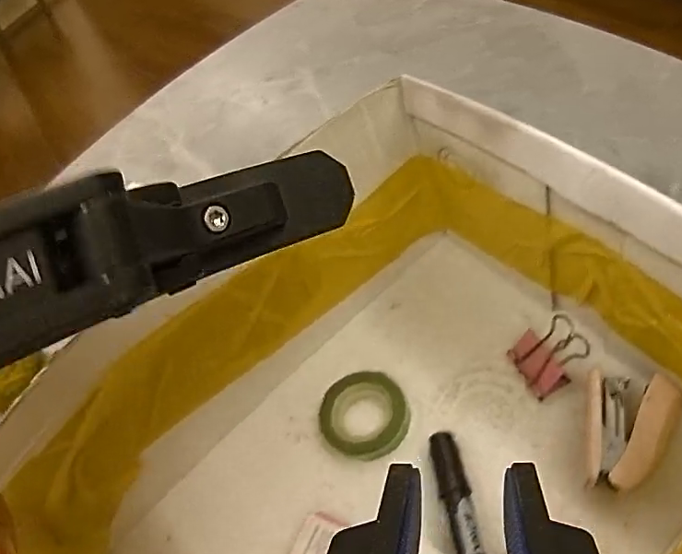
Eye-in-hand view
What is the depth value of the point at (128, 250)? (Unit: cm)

7.1

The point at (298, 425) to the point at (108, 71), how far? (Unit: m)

2.206

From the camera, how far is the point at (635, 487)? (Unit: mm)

223

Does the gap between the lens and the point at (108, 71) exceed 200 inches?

no

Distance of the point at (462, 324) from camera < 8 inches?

no

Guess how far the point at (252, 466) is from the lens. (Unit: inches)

11.8

